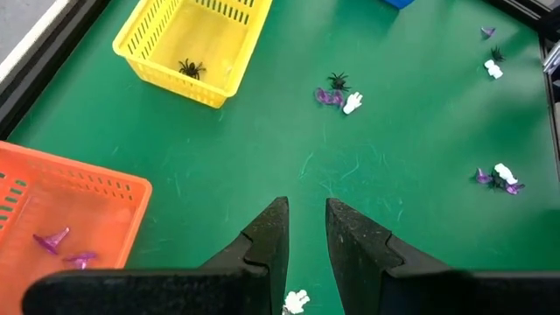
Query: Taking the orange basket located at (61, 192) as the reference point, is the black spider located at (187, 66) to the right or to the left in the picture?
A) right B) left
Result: A) right
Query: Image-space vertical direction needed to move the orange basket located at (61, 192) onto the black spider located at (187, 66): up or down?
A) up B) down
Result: A) up
